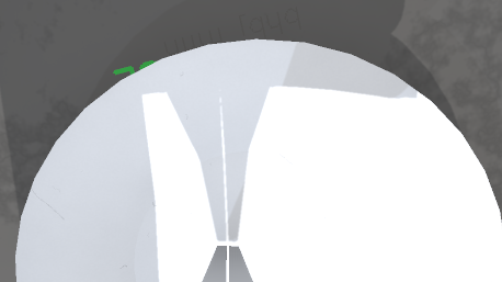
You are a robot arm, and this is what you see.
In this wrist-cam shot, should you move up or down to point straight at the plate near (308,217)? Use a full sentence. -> To face the plate near (308,217) head-on, the arm should shift in its camera frame up.
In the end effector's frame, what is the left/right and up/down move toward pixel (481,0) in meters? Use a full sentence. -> Lining the jaws up with pixel (481,0) requires a translation of 0.093 m right and 0.095 m up.
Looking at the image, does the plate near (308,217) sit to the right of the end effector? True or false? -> true
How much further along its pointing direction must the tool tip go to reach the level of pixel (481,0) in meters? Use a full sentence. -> The gripper's remaining advance to be level with pixel (481,0) is 0.009 m.
